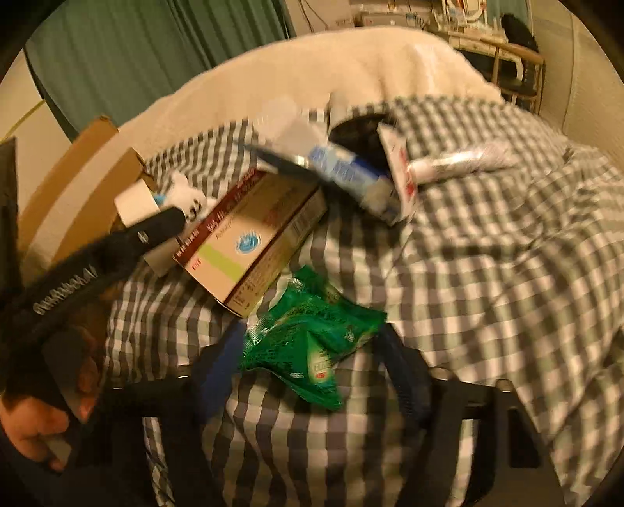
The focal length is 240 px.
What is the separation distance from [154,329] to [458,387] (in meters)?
0.198

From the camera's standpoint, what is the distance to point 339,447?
0.088 meters

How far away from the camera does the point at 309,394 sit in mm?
96

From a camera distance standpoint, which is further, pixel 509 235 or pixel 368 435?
pixel 509 235

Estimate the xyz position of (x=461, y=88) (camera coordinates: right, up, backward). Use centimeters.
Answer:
(22.4, 25.8, -23.7)

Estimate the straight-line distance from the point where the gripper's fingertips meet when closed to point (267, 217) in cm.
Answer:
7.5

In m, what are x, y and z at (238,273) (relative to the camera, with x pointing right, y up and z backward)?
(-0.043, -0.008, -0.137)

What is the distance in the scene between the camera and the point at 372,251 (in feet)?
0.531

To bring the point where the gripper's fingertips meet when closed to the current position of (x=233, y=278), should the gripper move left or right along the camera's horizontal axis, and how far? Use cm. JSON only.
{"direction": "left", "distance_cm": 4.7}

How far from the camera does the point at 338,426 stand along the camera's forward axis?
94 mm

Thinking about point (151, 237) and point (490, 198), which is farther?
point (490, 198)

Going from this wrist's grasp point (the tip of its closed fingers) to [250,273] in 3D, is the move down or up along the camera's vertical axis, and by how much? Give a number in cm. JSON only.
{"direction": "up", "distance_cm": 2.9}

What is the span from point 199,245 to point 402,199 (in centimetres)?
13.8

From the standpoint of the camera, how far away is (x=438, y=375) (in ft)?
0.244

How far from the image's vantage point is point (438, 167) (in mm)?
166

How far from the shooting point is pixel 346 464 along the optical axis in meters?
0.082

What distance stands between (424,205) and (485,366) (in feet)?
0.419

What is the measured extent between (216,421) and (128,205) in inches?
6.26

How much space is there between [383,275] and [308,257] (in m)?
0.050

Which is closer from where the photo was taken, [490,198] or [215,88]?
[490,198]

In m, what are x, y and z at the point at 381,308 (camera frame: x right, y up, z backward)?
(0.039, -0.027, -0.129)

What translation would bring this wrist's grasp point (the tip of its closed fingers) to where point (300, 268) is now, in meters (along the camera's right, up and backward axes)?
(-0.009, 0.031, -0.026)

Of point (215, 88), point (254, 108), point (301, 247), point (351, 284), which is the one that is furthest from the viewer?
point (215, 88)

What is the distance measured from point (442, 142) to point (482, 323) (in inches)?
6.67

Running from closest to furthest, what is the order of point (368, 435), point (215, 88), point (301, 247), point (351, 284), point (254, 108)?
point (368, 435)
point (351, 284)
point (301, 247)
point (254, 108)
point (215, 88)

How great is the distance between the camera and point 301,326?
108 millimetres

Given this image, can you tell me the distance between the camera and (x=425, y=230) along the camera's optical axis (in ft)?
0.529
